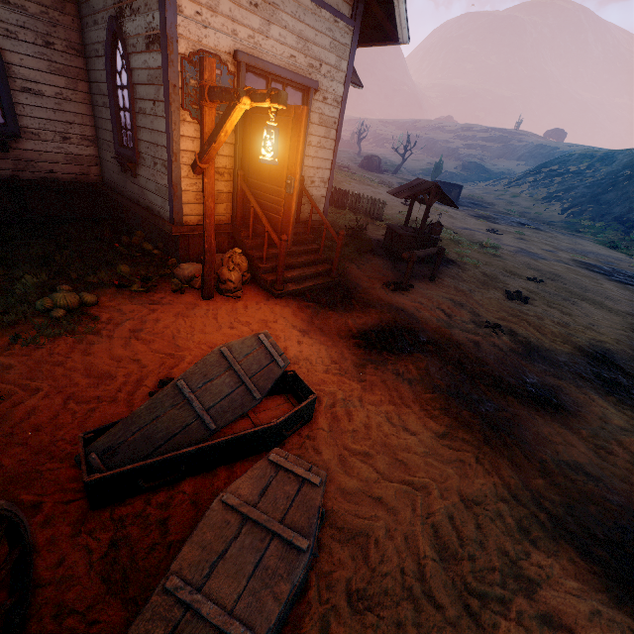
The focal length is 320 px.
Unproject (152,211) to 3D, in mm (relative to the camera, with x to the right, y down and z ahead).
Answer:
(-3272, -2093, 6289)

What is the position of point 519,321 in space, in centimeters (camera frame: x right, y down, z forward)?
(449, 10, 702)

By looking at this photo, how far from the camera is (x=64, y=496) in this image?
239 cm

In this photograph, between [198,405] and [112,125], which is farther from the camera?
[112,125]

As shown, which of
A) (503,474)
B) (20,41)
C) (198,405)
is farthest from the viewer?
(20,41)

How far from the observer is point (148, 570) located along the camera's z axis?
2.08 metres

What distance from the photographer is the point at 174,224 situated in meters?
5.70

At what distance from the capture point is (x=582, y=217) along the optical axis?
3064 cm

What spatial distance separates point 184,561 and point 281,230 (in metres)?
4.91

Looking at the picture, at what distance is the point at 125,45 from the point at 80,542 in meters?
7.18

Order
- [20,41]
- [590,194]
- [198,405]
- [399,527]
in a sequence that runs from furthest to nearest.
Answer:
1. [590,194]
2. [20,41]
3. [198,405]
4. [399,527]

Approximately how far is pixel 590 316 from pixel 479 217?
1914 centimetres

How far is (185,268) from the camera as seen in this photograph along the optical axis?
5.84 metres

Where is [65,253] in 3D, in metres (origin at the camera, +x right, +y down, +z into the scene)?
(-4.50, -1.14, 5.68)

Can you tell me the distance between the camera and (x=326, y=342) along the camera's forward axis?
16.2 feet

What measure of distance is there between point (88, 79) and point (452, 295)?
9608mm

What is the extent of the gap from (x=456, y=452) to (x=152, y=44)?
703cm

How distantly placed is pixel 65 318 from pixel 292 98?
24.0ft

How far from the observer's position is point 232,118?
375 cm

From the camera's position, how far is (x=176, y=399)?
2.89 meters

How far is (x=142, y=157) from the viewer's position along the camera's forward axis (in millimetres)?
6027

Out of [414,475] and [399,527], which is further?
[414,475]

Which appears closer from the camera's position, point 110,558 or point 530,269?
point 110,558
